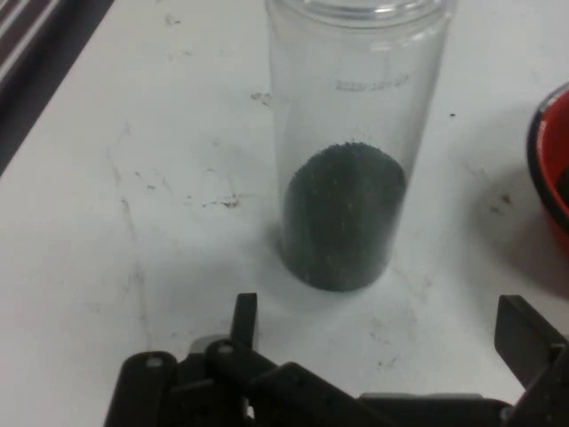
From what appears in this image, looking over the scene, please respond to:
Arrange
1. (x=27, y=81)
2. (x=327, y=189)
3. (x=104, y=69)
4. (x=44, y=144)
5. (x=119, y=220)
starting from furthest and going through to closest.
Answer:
(x=27, y=81)
(x=104, y=69)
(x=44, y=144)
(x=119, y=220)
(x=327, y=189)

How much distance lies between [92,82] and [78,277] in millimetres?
168

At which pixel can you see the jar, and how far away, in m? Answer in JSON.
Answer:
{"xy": [351, 151], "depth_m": 0.205}

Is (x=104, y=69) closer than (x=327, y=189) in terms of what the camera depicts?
No

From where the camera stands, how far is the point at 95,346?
281mm

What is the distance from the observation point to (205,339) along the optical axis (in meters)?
0.281

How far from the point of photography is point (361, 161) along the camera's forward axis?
210 millimetres

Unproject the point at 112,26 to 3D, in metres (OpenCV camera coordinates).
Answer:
(-0.141, -0.153, 0.444)

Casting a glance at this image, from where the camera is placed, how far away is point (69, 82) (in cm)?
40.4

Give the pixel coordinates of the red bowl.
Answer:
[551,170]

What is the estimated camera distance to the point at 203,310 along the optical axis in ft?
0.955

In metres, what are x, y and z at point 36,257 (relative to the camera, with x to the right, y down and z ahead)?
(-0.143, 0.026, 0.314)

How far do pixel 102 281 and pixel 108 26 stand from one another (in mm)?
241

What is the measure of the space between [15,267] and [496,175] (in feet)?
0.965

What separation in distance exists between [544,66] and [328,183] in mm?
269

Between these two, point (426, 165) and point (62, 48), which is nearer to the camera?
point (426, 165)

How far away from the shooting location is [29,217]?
331 millimetres

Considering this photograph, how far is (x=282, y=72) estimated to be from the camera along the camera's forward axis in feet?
0.627

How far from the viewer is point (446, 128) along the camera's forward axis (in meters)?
0.367
